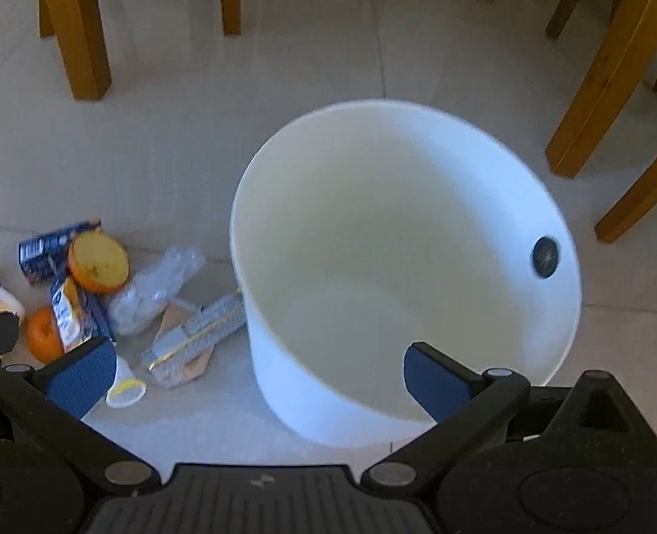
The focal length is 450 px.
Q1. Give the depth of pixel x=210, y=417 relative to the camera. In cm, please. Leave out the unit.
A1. 45.8

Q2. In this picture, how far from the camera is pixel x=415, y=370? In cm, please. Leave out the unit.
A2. 12.4

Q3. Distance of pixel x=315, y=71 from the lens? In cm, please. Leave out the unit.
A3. 69.2

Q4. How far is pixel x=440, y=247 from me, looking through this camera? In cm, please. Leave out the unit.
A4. 40.5

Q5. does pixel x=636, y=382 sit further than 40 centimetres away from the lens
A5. Yes

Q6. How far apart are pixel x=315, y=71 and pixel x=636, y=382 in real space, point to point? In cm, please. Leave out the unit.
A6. 72.8

